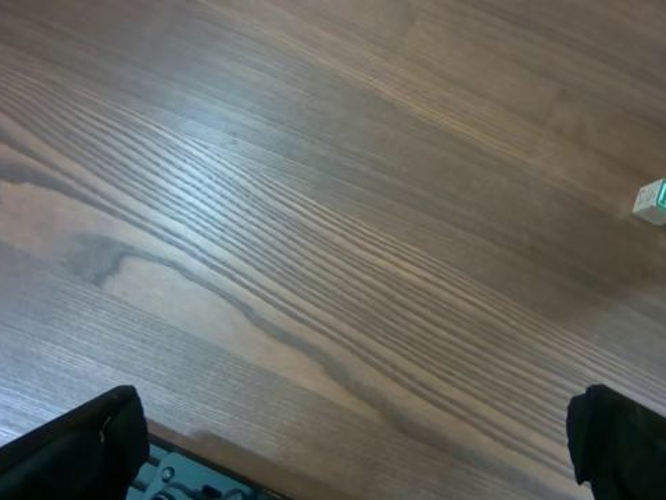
What depth does the camera see pixel [393, 34] at? Use centimeters. Return JSON.

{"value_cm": 44.5}

Estimate the distance between the camera and pixel [10, 92]. Use centimeters. Return JSON.

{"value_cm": 42.2}

i need the depth for pixel [650, 338]
Use centimeters. Return JSON.

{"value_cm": 39.6}

need distance pixel [650, 338] to pixel [10, 92]
Use centimeters. Return JSON.

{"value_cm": 62.5}

Depth estimate for pixel [554, 63], please. Use centimeters. Return JSON.

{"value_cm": 44.4}

Find the depth of pixel [29, 103]. Use centimeters. Return JSON.

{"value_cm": 42.1}

